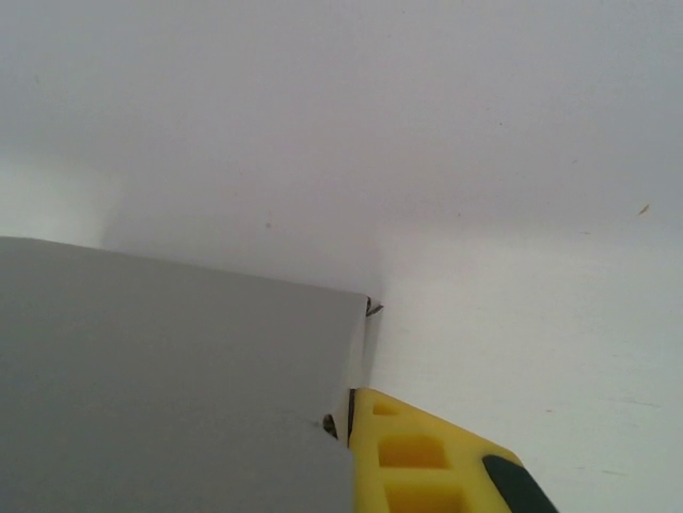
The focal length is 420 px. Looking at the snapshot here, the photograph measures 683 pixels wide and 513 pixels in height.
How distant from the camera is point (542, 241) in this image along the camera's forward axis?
0.193 meters

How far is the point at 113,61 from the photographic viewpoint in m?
0.226

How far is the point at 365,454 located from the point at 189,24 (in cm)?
23.8

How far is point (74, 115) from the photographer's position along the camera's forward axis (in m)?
0.226

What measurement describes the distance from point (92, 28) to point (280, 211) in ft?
0.497

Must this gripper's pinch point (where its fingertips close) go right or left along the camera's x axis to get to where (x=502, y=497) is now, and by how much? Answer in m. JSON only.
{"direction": "right", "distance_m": 0.020}

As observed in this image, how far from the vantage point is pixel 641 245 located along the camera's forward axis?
18.8cm

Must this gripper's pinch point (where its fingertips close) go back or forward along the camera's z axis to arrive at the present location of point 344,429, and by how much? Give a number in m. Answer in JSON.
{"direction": "back", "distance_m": 0.021}

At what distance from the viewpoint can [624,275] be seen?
0.188m

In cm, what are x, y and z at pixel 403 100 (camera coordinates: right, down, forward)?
(3.0, -7.7, 20.7)

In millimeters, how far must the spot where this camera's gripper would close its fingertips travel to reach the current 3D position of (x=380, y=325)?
106

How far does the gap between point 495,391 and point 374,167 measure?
0.120 metres

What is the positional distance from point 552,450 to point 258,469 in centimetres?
17.2

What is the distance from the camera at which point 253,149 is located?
21.3cm

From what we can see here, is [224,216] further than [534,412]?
Yes

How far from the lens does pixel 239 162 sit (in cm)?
21.3

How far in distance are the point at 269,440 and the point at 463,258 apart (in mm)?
148

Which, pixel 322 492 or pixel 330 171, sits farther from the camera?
pixel 330 171

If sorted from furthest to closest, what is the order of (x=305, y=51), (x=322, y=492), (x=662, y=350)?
(x=305, y=51) > (x=662, y=350) > (x=322, y=492)

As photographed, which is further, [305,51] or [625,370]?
[305,51]

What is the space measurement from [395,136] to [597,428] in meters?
0.163

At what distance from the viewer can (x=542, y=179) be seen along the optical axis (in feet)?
0.643

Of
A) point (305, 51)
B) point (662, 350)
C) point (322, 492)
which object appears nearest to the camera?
point (322, 492)

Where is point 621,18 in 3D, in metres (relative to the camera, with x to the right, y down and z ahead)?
(0.134, -0.114, 0.198)

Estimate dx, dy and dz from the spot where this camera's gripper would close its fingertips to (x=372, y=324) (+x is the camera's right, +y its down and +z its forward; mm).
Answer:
(13, -3, 105)

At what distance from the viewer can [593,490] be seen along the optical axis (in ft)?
0.597

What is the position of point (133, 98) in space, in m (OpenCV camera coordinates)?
(-0.113, -0.085, 0.223)
